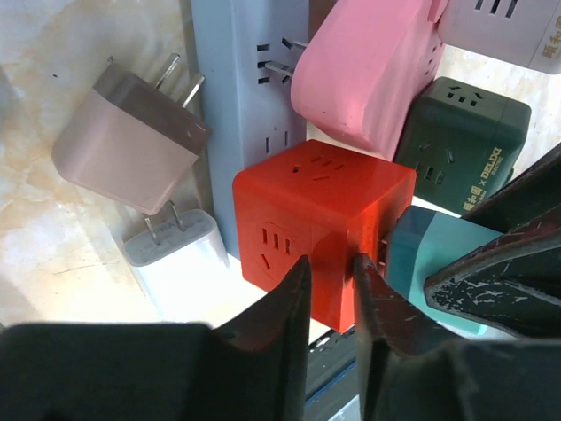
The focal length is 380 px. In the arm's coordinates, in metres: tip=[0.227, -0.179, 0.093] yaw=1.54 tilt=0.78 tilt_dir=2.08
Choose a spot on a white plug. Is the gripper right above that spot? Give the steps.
White plug: at (526, 33)
Spot straight below the gripper: (333, 262)
Gap right in the image ~ 0.097 m
Gap up in the image ~ 0.078 m
Image right, in the arm's axes = (cos(yaw), sin(yaw)) = (cos(1.54), sin(1.54)) = (0.031, 1.000)
Image up, in the arm's axes = (-sin(yaw), cos(yaw)) = (-1.000, 0.031)
Move = gap right * image right + gap up * image up = 0.097 * (0.031, 1.000) + 0.078 * (-1.000, 0.031) = (-0.075, 0.099) m
Target = tip + move = (0.227, -0.179) + (-0.075, 0.099) = (0.152, -0.080) m
Distance to move = sqrt((-0.075)**2 + 0.099**2) = 0.124 m
Lined up (within 0.02 m)? 0.124 >= 0.02, so no
